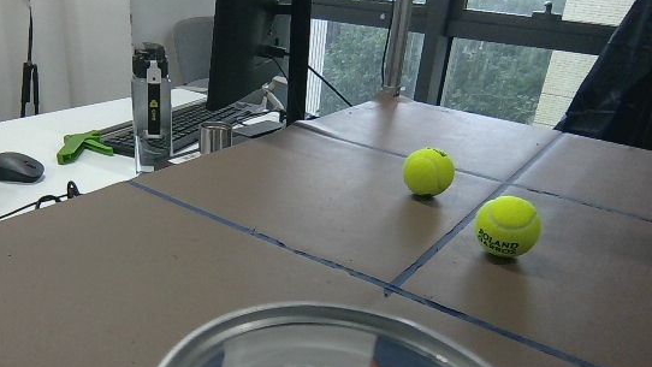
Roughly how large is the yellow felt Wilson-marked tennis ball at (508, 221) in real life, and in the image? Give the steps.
Actual size ~ 6.6 cm
Endpoints: (508, 196), (508, 256)
Apparent size = 256 - 196 = 60 px
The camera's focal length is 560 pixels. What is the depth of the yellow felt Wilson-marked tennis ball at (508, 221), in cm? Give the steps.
Depth = focal length * actual size / apparent size = 560 * 6.6 / 60 = 61.6 cm
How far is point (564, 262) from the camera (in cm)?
62.3
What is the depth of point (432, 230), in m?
0.679
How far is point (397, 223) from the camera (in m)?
0.691
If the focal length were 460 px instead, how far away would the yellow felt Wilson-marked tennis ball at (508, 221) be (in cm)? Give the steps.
Depth = focal length * actual size / apparent size = 460 * 6.6 / 60 = 50.6 cm
